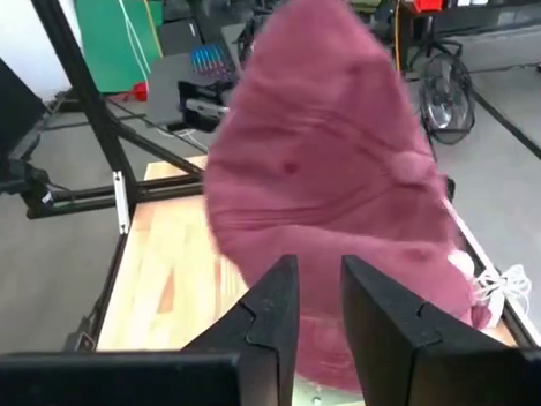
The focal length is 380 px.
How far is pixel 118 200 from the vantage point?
92.9cm

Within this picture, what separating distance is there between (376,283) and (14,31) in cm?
422.1

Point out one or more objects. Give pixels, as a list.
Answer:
- pink hat (316,159)

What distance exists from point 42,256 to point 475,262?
7.325ft

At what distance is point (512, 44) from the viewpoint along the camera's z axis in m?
3.447

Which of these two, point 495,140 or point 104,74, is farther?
point 104,74

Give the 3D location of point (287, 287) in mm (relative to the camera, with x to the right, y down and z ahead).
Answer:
(4, 18, 81)

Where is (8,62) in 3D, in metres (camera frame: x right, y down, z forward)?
(-2.325, -1.246, 3.408)

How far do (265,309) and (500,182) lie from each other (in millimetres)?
2420

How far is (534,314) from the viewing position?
57.90 inches

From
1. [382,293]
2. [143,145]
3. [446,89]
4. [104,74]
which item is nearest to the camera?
[382,293]

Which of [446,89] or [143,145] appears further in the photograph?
[446,89]

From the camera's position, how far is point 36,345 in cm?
171.9

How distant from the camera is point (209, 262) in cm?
81.5

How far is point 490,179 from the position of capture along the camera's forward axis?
2124 millimetres

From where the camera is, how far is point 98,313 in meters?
0.749

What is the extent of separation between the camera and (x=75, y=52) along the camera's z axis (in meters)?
0.755

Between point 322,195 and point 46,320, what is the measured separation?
2027 mm
